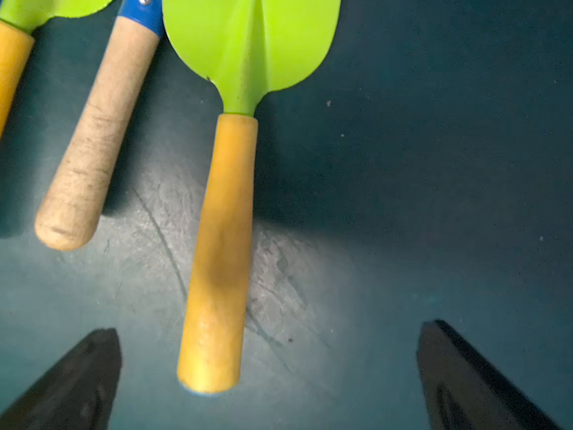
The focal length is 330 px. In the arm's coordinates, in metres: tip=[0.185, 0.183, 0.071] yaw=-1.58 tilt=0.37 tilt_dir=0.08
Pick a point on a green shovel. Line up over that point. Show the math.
Green shovel: at (244, 88)
Where the gripper would land: (269, 269)
Gap right in the image ≈ -0.012 m
Gap up in the image ≈ 0.077 m
Image right, in the arm's axes = (cos(yaw), sin(yaw)) = (cos(-1.58), sin(-1.58)) = (-0.009, -1.000)
Image up, in the arm's axes = (-sin(yaw), cos(yaw)) = (1.000, -0.009)
Move = gap right * image right + gap up * image up = -0.012 * (-0.009, -1.000) + 0.077 * (1.000, -0.009) = (0.077, 0.011) m
Goal = tip + move = (0.185, 0.183) + (0.077, 0.011) = (0.262, 0.194) m
Distance to move = sqrt(0.077^2 + 0.011^2) = 0.078 m
Already lined up (within 0.02 m)? 0.078 >= 0.02, so no
